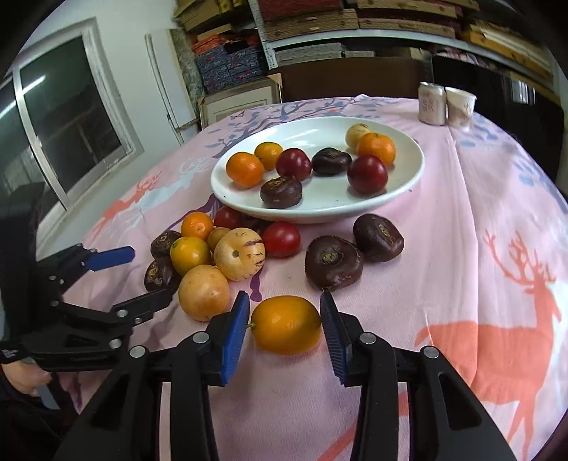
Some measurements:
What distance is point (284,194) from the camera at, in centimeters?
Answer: Looks like 20.0cm.
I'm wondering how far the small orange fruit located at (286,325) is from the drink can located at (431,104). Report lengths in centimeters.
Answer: Roughly 47.7cm in a straight line.
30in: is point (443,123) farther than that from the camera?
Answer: No.
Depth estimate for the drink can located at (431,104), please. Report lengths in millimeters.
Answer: About 301mm from the camera.
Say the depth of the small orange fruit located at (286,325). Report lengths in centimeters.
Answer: I'd say 10.7cm.
